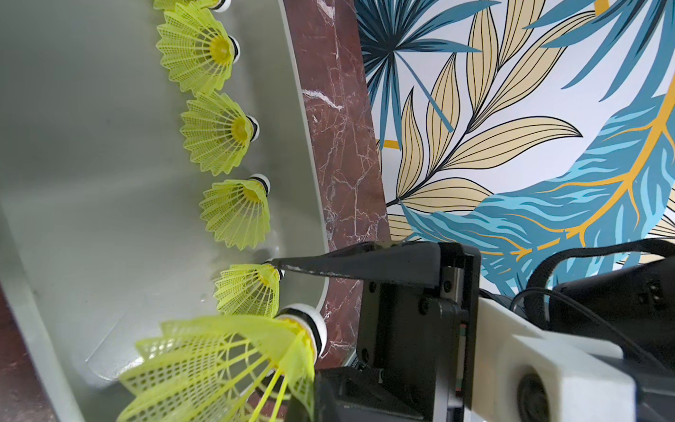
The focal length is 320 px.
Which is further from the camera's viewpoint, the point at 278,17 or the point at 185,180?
the point at 278,17

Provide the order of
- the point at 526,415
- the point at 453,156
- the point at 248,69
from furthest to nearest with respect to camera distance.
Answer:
the point at 453,156
the point at 248,69
the point at 526,415

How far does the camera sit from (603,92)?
0.54 meters

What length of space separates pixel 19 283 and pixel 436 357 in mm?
191

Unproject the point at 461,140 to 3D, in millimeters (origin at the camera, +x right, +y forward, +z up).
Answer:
(241, 654, 130)

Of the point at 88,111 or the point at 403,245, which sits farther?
the point at 88,111

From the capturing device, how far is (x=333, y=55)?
53.5 cm

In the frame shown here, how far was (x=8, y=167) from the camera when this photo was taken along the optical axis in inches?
6.55

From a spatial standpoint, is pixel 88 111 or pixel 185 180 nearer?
pixel 88 111

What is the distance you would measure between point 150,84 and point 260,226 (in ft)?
0.47

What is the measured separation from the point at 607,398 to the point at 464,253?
0.09 m

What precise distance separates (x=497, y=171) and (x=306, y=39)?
0.42 metres

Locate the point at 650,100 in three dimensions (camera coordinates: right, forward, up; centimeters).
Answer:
(46.6, 52.1, 15.6)

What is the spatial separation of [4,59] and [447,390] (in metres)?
0.29

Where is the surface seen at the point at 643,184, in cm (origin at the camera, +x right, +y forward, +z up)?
(48.1, 54.8, 4.0)

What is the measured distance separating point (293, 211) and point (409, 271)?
0.715ft

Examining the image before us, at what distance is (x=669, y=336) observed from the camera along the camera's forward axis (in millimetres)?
150

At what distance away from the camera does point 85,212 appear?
0.20m

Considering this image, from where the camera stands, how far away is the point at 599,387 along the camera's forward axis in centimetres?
9.0

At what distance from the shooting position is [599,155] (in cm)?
56.3

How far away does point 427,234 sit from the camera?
733 millimetres

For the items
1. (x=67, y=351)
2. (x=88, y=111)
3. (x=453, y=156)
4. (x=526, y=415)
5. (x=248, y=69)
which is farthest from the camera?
(x=453, y=156)

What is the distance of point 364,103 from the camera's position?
0.63 meters
